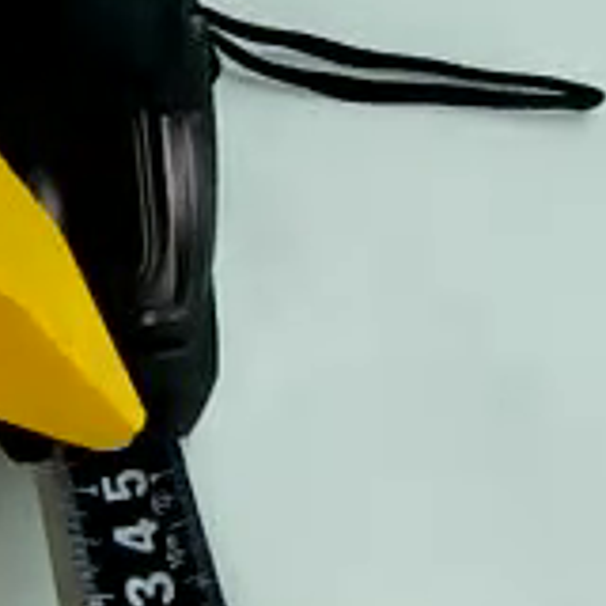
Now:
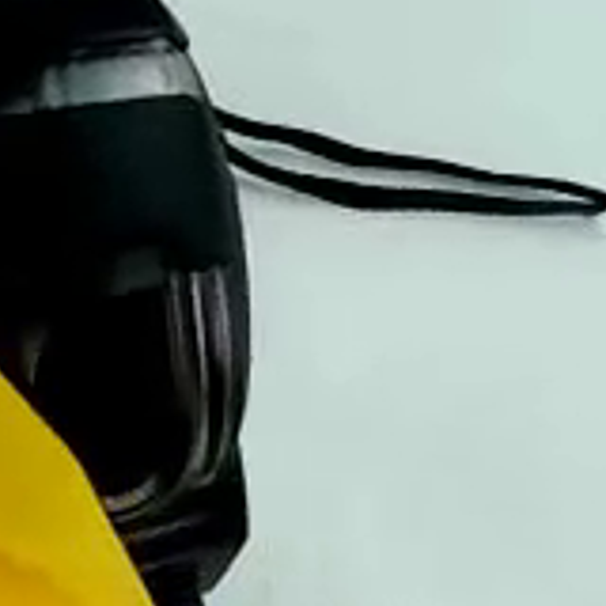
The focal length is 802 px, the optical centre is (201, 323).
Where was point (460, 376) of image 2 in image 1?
[447, 244]
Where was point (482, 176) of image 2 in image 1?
[473, 73]
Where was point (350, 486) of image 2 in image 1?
[341, 335]
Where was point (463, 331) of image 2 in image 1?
[451, 206]
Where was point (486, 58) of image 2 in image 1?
out of view
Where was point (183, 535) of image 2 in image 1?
[169, 330]
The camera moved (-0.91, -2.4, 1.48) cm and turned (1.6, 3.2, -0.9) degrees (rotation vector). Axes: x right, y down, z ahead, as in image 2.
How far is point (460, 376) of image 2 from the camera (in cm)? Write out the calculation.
In image 1: (447, 244)
Lens distortion: too large to triangulate
Depth ≈ 16.8 cm
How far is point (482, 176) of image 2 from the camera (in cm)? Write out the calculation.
In image 1: (473, 73)
Lens distortion: too large to triangulate
Depth ≈ 20.1 cm
